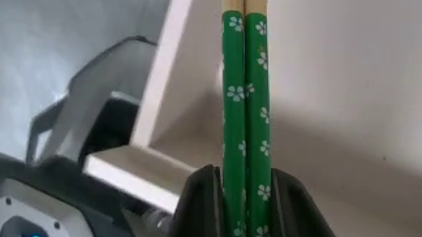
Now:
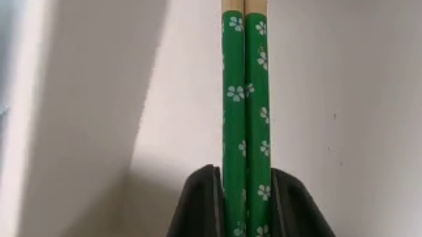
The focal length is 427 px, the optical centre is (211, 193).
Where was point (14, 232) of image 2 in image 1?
[159, 105]
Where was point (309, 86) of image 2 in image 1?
[349, 30]
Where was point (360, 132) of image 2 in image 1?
[383, 63]
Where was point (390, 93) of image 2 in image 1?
[405, 35]
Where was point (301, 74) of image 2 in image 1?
[345, 21]
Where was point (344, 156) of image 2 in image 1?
[371, 81]
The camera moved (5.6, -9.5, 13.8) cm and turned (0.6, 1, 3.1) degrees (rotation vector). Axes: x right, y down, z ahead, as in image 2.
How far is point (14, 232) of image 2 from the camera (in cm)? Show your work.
Match in image 1: (159, 105)
Lens distortion: small
Without the rotation = (159, 105) rotated by (-0.6, -1, -3.1) degrees = (147, 113)
Shift in x = 147 - 14 = 133 px
Pixels from centre = 147 - 211 = -64 px
Depth = (focal length × move right - pixels from centre × move ahead) / shift = (427 × 5.6 - (-64) × 13.8) / 133 = (2391.2 - (-883.2)) / 133 = 3274.4 / 133 = 24.6 cm
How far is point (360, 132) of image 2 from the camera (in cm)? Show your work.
Match in image 1: (383, 63)
Lens distortion: small
Without the rotation = (383, 63) rotated by (-0.6, -1, -3.1) degrees = (367, 60)
Shift in y = 60 - 132 = -72 px
Pixels from centre = 60 - 193 = -133 px
Depth = (focal length × move down - pixels from centre × move ahead) / shift = (427 × (-9.5) - (-133) × 13.8) / (-72) = (-4056.5 - (-1835.4)) / (-72) = -2221.1 / (-72) = 30.8 cm
